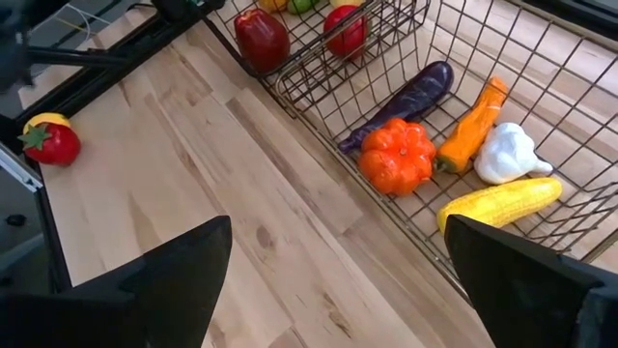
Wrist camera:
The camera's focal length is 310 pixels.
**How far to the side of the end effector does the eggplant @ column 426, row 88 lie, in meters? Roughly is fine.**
right 0.12

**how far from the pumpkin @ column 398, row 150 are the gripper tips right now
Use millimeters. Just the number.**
232

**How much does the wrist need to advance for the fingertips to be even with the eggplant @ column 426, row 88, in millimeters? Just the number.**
289

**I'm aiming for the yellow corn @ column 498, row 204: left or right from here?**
right

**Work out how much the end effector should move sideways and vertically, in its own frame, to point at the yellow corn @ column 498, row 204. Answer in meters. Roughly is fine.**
right 0.17 / down 0.07

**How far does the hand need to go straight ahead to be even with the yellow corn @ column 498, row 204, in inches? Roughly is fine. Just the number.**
7

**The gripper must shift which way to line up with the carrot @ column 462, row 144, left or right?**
right

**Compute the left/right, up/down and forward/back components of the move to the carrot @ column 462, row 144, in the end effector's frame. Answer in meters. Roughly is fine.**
right 0.15 / down 0.03 / forward 0.23

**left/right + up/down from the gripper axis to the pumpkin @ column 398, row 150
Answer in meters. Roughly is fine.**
right 0.08 / down 0.03

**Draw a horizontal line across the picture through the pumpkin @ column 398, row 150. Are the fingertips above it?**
no

